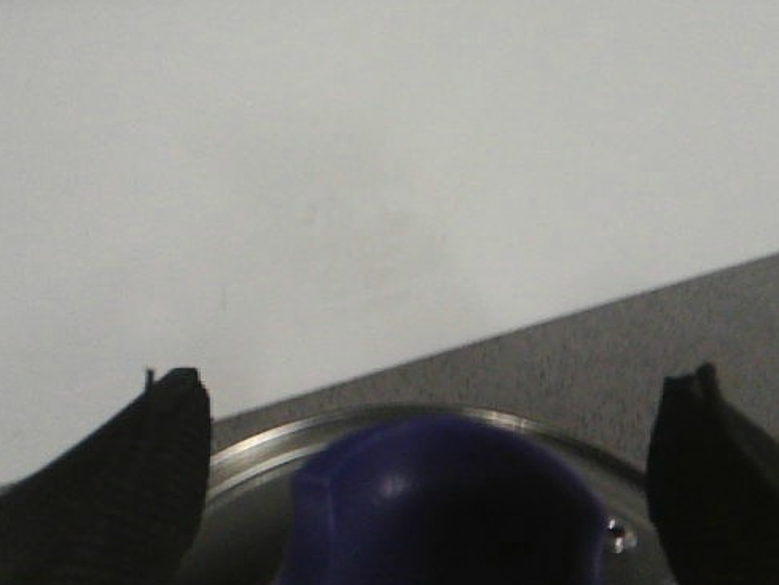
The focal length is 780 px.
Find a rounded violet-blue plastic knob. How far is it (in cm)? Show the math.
Pixel: (429, 515)
Edges: (293, 517), (606, 517)
Size in pixels = 606 − 293 = 313 px
Physical size ≈ 5.4 cm
Distance = focal length × physical size ÷ size in pixels = 780 × 5.4 ÷ 313 = 13.5 cm
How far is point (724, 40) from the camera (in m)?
0.479
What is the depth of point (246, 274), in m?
0.394
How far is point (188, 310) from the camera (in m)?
0.387
